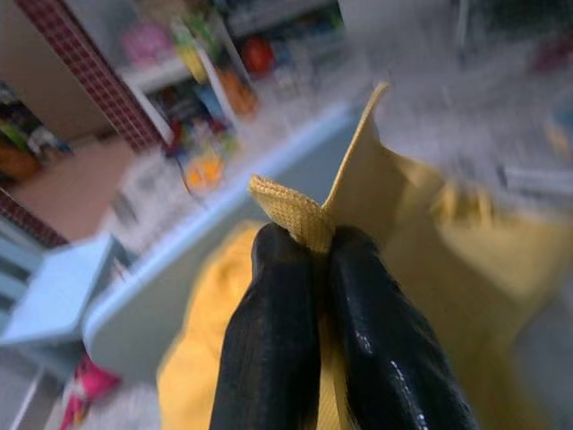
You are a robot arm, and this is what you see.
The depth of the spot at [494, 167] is 1037 mm.
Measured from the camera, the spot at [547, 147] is 1006 mm away.
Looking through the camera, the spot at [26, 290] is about 1002 mm away.
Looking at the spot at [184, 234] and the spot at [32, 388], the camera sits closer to the spot at [184, 234].
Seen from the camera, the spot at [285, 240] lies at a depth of 77 mm.
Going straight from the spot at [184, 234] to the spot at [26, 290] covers 939 mm.
